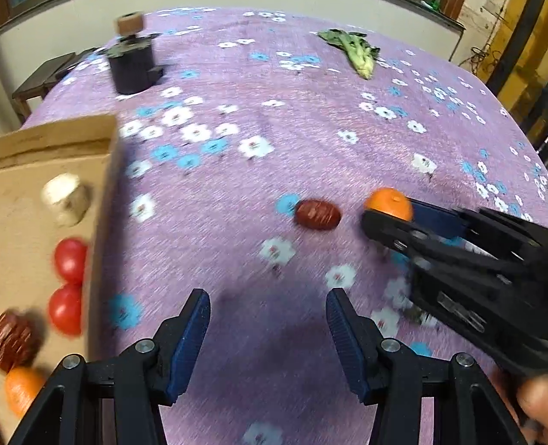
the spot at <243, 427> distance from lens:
11 cm.
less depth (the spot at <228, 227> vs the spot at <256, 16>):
The spot at <228, 227>.
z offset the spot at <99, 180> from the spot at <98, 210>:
5 cm.
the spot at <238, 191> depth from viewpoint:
19 cm.
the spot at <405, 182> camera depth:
22 cm.
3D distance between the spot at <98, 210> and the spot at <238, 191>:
10 cm.
